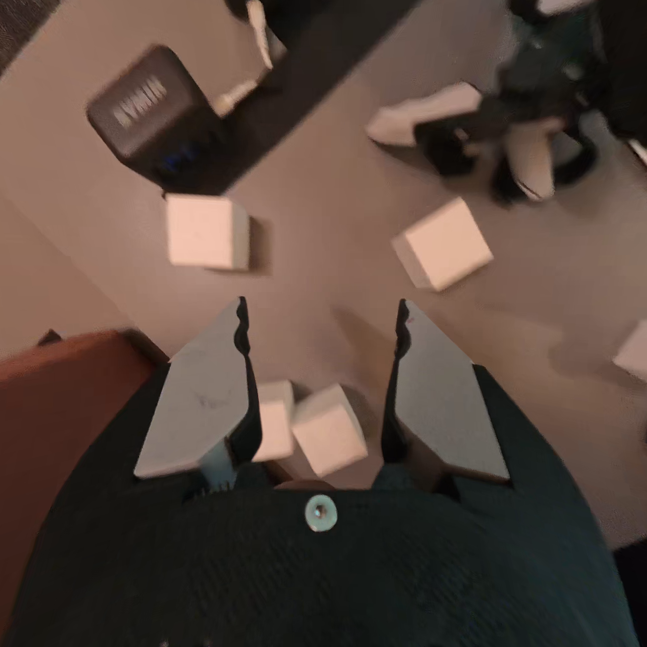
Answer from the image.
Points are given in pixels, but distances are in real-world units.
dist the spot at (623, 589) to the spot at (441, 455) = 0.45 m
camera-to-spot at (441, 455) distance = 0.06 m
the spot at (177, 266) distance from lens = 0.26 m
the spot at (463, 419) depth value = 0.07 m
depth to the spot at (623, 589) = 0.29 m
measured depth of the spot at (275, 390) = 0.26 m
dist the spot at (463, 419) to the spot at (177, 266) = 0.27 m
